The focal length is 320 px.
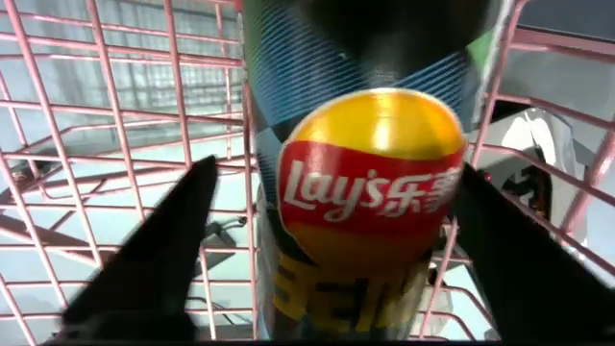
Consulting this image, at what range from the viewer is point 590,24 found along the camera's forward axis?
649 mm

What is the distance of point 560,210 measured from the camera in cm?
74.6

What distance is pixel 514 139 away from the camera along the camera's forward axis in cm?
63.2

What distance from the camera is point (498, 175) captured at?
0.680 metres
